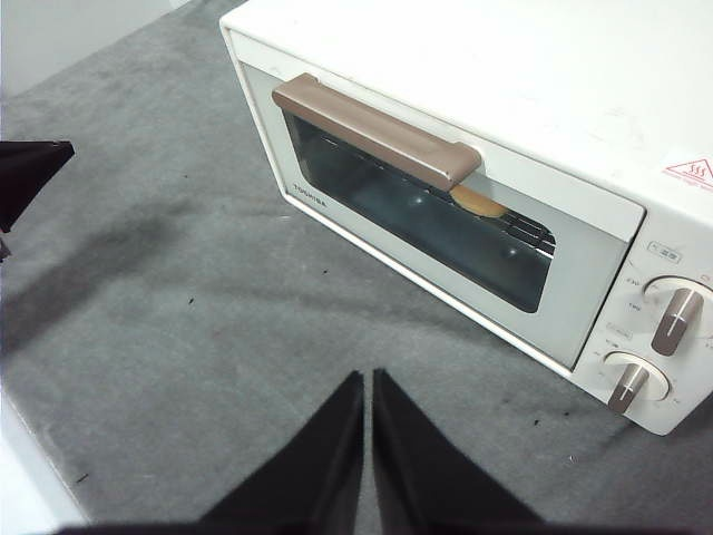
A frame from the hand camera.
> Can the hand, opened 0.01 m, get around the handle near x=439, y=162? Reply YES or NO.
NO.
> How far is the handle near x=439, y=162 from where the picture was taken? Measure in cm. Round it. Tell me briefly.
From the viewpoint of this photo, the handle near x=439, y=162 is 25 cm away.
